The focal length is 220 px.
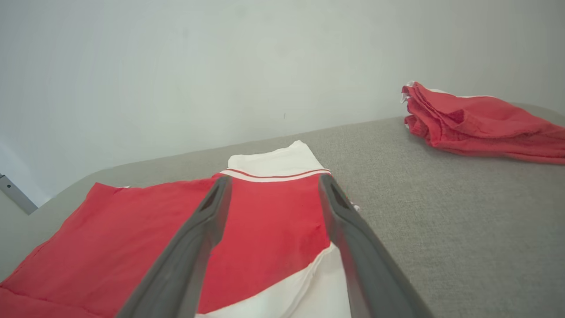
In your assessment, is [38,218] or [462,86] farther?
[462,86]

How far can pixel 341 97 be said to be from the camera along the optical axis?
545 mm

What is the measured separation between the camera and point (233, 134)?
63.8cm

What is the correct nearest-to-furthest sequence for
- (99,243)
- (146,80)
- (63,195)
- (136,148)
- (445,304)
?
(445,304) < (99,243) < (63,195) < (146,80) < (136,148)

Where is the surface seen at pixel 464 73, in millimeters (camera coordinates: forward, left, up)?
(477, -421, 237)

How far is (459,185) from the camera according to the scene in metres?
0.216

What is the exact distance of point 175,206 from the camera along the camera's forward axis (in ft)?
0.970

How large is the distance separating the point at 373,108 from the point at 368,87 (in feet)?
0.180

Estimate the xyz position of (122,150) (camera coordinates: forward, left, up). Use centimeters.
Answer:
(71.9, 53.4, 8.9)

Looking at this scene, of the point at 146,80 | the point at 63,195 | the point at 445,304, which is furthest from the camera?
the point at 146,80

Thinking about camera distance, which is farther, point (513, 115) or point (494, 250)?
point (513, 115)

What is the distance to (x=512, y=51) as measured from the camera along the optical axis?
43.8 cm

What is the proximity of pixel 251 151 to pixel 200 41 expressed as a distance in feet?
1.096

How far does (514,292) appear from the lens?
0.134 meters

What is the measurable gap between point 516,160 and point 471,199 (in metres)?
0.094

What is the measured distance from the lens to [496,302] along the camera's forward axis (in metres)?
0.133

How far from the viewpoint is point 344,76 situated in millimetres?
519

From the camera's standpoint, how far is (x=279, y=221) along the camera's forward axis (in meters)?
0.224

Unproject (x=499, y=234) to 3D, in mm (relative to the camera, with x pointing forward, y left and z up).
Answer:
(167, -177, -47)

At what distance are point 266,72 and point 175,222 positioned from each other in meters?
0.427

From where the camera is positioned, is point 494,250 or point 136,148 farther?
point 136,148

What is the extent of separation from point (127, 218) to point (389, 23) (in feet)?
2.011

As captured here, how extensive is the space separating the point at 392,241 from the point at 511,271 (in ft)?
0.263
